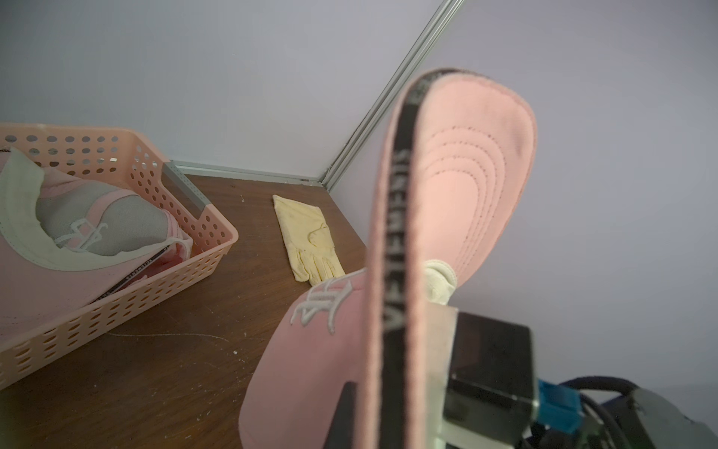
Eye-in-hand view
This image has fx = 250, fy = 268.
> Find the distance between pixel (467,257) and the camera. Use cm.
12.9 centimetres
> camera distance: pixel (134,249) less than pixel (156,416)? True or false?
False
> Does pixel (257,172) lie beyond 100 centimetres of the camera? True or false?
False
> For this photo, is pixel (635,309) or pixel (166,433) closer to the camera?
Pixel (166,433)
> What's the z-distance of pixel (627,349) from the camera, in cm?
46.8 centimetres
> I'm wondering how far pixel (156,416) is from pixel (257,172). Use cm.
47.8 centimetres
